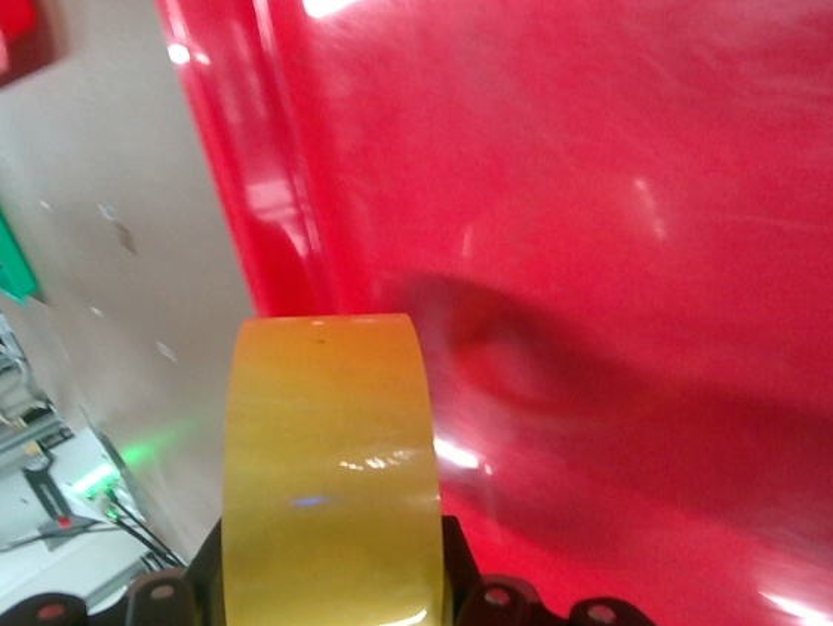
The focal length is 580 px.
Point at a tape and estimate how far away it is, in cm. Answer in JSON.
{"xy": [331, 539], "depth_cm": 12.1}
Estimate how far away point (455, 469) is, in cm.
24.7
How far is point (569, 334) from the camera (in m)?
0.172
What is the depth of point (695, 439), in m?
0.156
